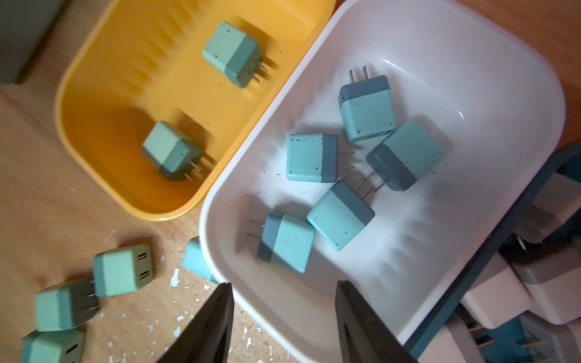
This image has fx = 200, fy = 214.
the teal plug at 233,52 above/below tool axis (wrist cam): up 10.1 centimeters
fingertips → the yellow tray at 140,77: 25.5 centimeters
the teal plug at 233,52 axial distance ahead of gripper: 16.1 centimeters
the teal plug at 233,52 offset left or right of the fingertips: left 5.1 centimeters
